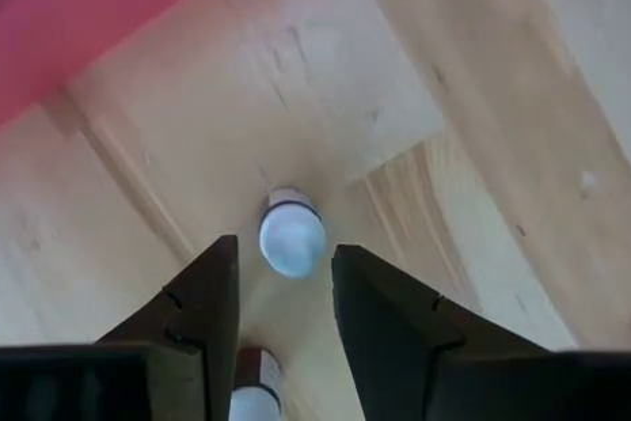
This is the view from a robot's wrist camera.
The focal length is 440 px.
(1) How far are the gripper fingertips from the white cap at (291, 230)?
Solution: 0.7 cm
